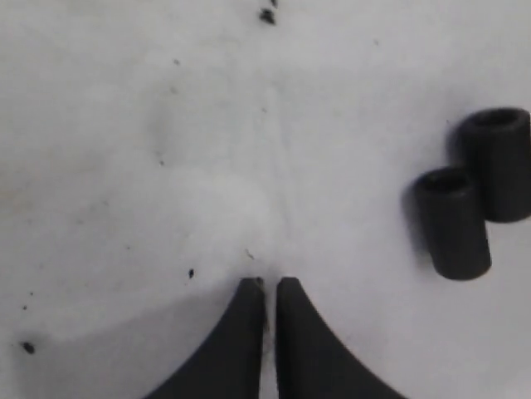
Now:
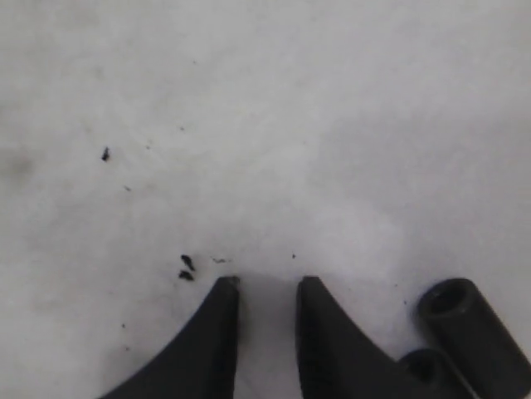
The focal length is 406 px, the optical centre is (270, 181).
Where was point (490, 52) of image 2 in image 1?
out of view
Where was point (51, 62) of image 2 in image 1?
out of view
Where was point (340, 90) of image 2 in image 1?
out of view
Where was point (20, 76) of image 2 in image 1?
out of view
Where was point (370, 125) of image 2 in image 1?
out of view
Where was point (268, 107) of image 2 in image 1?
out of view
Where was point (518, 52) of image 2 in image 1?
out of view
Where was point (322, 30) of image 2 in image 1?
out of view
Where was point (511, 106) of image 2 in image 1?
out of view
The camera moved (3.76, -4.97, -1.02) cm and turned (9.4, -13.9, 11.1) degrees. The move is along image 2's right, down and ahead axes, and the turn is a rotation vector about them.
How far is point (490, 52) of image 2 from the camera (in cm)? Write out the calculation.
In image 1: out of view, so can't triangulate
Depth by eye ≈ 11.8 cm
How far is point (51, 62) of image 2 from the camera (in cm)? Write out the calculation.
In image 1: out of view, so can't triangulate
Depth by eye ≈ 10.9 cm
